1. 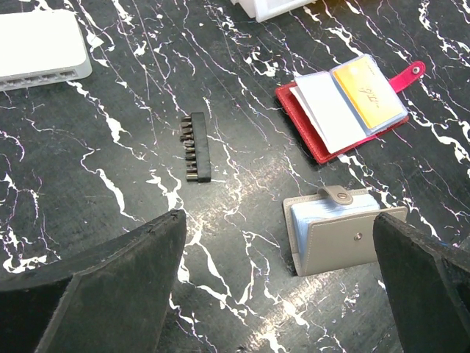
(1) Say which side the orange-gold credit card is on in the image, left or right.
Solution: Right.
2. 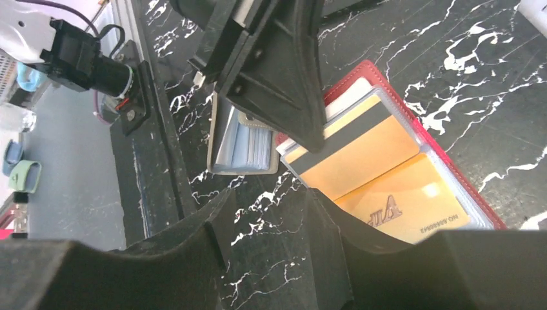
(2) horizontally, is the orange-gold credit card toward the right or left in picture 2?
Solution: Right.
